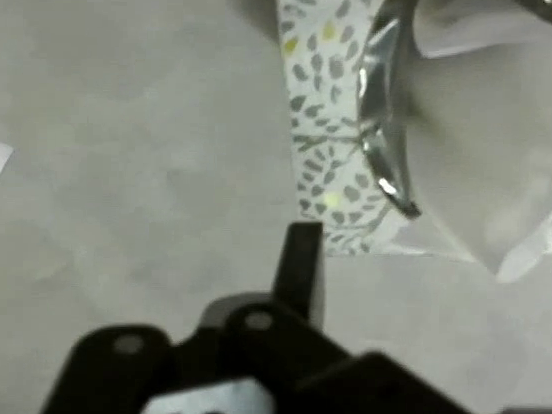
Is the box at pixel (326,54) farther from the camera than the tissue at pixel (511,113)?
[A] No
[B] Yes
B
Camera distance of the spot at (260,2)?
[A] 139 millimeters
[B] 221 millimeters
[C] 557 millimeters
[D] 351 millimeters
D
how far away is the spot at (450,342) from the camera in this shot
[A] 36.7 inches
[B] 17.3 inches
B
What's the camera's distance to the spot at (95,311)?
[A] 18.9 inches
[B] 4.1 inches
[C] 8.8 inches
A
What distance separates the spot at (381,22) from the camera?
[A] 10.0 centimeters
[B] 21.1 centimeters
B
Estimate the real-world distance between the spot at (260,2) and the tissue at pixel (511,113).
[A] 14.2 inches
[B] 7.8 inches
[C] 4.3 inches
B
